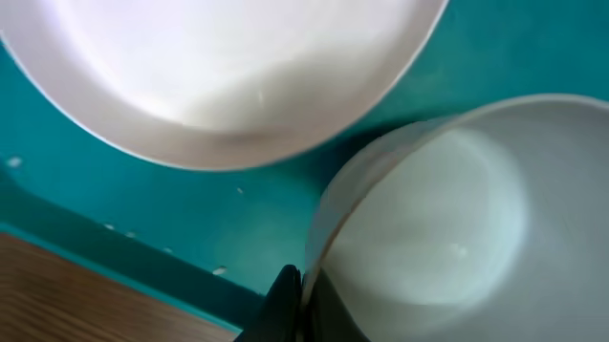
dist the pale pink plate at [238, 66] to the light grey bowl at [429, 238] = 0.111 metres
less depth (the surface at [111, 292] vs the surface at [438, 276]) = the surface at [438, 276]
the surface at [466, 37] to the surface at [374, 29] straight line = 0.038 metres
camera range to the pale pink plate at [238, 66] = 0.133 metres
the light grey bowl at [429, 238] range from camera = 0.134 metres
